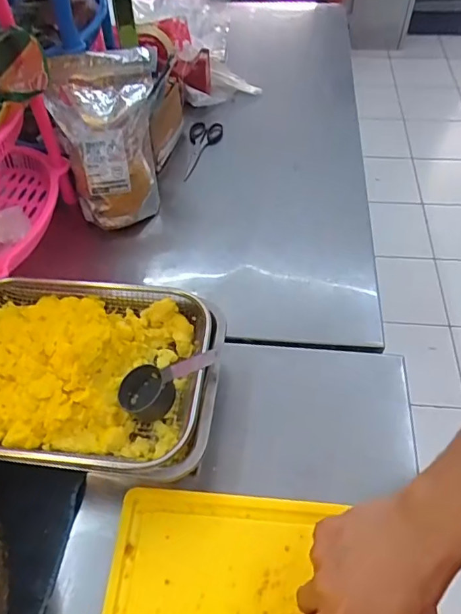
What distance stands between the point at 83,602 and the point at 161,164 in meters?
0.620

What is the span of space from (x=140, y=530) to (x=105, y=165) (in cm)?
48.0

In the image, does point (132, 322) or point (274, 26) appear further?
point (274, 26)

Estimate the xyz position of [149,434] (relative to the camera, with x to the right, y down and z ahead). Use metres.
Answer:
(-0.086, 0.135, 0.529)

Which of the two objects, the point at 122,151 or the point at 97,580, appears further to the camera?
the point at 122,151

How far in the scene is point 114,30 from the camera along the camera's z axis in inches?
31.91

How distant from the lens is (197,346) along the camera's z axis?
57.6 centimetres

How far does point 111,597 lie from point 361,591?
0.236 metres

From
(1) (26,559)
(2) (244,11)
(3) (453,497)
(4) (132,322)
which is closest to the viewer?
(3) (453,497)

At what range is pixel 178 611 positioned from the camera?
446mm

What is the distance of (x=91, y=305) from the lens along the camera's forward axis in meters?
0.578

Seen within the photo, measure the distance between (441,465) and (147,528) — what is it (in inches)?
11.05

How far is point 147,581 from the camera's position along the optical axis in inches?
18.13

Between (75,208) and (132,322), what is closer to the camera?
(132,322)

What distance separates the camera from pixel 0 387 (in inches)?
20.71

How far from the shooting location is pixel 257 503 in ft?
1.633

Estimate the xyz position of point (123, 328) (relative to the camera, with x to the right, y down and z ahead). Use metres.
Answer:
(-0.122, 0.024, 0.568)

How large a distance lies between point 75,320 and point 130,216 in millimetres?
237

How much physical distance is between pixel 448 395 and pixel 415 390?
0.336 ft

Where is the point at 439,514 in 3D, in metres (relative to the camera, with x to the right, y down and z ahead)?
(0.151, 0.150, 0.368)

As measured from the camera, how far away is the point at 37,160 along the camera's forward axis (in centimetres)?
76.6

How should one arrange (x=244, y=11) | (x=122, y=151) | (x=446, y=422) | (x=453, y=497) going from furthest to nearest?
(x=446, y=422) > (x=244, y=11) > (x=122, y=151) > (x=453, y=497)

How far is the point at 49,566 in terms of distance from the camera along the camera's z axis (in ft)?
1.555
